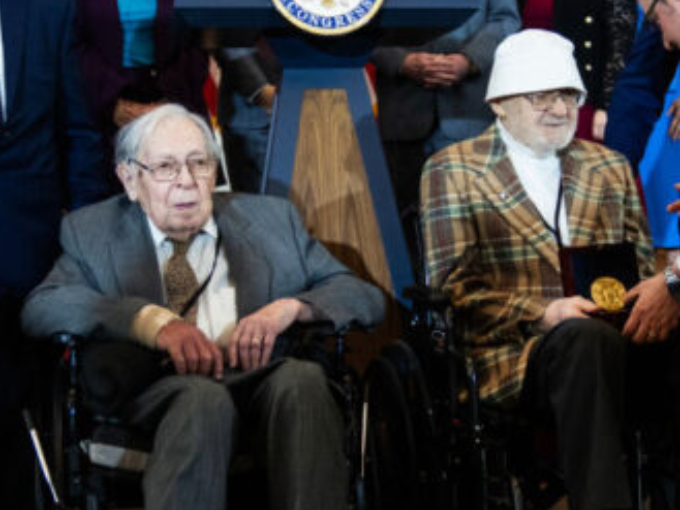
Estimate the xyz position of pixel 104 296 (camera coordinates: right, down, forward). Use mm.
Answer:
(-460, 81, 2734)

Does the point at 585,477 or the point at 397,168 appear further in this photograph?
the point at 397,168

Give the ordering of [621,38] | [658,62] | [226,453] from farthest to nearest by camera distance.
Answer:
[621,38] → [658,62] → [226,453]

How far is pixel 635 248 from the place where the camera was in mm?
3112

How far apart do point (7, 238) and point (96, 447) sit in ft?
1.98

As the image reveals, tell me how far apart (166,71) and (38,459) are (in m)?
1.83

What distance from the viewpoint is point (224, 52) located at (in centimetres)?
419

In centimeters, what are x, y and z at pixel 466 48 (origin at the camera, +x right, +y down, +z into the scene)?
(37, -60, 406)

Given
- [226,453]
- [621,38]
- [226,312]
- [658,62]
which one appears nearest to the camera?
[226,453]

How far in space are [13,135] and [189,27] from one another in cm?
71

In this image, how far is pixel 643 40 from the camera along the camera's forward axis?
349 centimetres

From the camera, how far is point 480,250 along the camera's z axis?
3.08 metres

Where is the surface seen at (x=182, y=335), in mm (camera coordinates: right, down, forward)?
(-293, 151, 2608)

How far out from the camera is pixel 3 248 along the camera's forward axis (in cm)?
290

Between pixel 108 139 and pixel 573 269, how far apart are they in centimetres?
165

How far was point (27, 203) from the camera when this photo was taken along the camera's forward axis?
116 inches

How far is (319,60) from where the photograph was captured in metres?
3.50

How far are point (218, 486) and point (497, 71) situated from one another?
1.28 metres

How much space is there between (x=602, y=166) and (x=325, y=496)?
1.18m

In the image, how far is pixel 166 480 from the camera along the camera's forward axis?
2365 millimetres

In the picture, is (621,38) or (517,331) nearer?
(517,331)

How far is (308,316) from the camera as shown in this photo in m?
2.75
